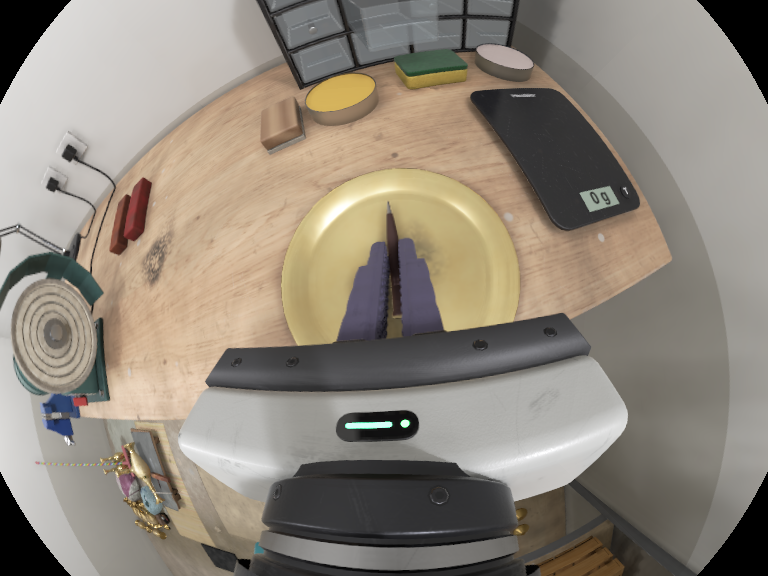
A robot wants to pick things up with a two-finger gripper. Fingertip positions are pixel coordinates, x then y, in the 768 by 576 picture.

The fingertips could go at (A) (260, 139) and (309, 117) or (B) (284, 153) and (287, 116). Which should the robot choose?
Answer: A

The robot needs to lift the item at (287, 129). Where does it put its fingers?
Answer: [[258, 140], [314, 121]]

